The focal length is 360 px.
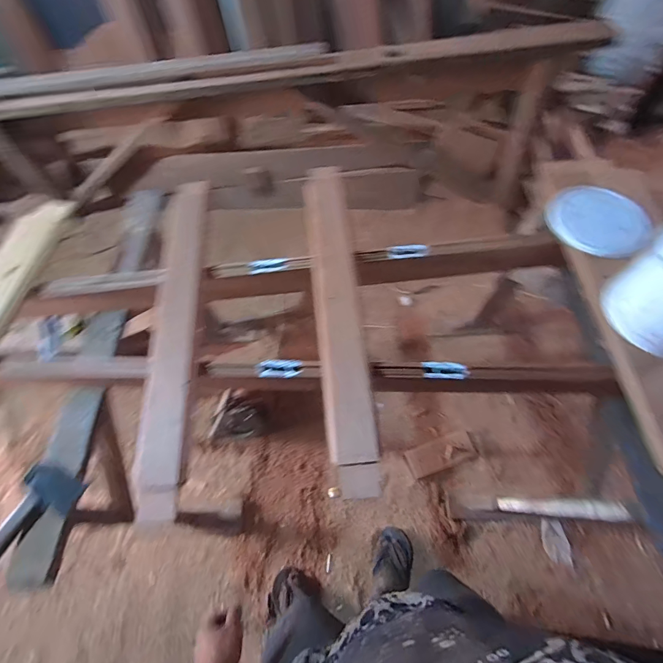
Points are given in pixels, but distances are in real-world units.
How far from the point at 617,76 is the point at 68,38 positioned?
2.509m

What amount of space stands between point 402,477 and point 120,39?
7.159 ft

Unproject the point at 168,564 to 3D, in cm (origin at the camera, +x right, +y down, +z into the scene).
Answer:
(-55.9, 79.9, 125.3)

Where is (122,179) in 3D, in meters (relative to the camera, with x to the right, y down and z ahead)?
(-1.029, -0.751, 1.800)

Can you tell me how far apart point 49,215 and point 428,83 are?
1.532 m

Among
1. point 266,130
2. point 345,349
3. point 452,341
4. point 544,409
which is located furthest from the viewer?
point 266,130

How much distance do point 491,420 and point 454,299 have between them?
529mm

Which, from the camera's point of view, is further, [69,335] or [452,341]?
[452,341]

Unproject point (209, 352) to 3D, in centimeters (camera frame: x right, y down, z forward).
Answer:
(-50.6, 8.8, 151.8)

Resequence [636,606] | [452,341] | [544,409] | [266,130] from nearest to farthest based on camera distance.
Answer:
1. [636,606]
2. [544,409]
3. [452,341]
4. [266,130]

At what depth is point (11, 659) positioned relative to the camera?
1.110 m

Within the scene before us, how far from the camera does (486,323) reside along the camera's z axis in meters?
1.515

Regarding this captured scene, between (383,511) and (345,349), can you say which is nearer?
(345,349)

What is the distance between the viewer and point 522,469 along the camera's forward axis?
1297mm

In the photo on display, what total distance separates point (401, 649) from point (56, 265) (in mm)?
2386

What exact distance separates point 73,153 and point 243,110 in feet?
3.027

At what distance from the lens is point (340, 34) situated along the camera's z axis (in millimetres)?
1769

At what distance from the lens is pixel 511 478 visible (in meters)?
1.303

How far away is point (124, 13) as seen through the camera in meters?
1.525

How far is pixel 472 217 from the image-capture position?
75.05 inches

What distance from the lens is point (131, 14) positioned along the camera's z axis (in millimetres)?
1524

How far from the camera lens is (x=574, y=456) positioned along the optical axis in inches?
48.22

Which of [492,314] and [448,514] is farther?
[492,314]
